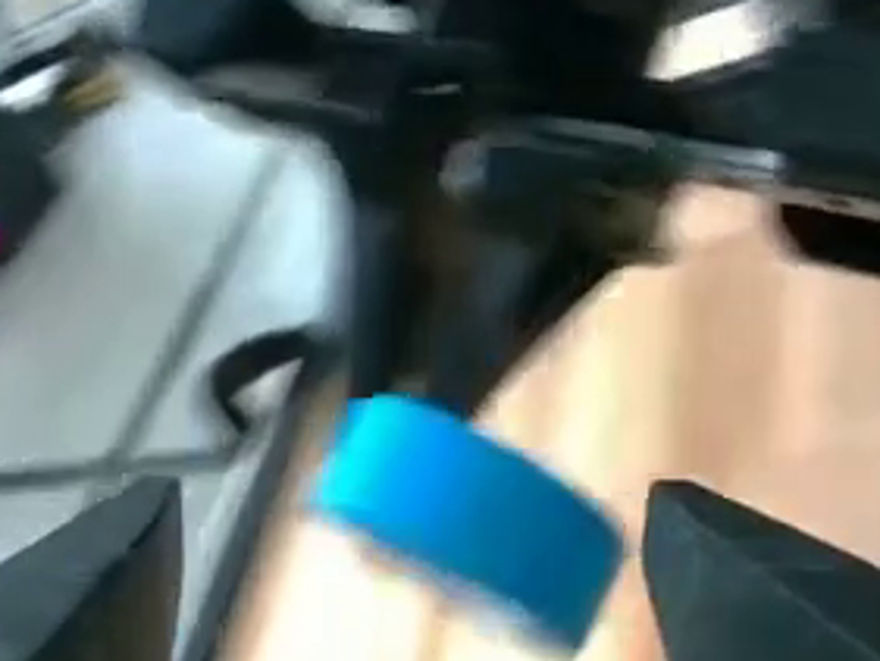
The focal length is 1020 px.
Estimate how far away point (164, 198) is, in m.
3.350
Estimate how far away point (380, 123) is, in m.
0.215
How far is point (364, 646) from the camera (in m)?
0.541
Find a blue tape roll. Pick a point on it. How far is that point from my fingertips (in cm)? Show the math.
Where the fingertips would meet: at (423, 547), depth ≈ 11.0 cm
Blue tape roll: at (424, 484), depth ≈ 19.1 cm
Ahead = object depth − fingertip depth = 19.1 − 11.0 = 8.1 cm
Right of the fingertips ≈ 0.8 cm
Down from the fingertips ≈ 0.2 cm
Total distance = √(ahead² + right² + down²) = √(8.1² + 0.8² + 0.2²) = 8.1 cm
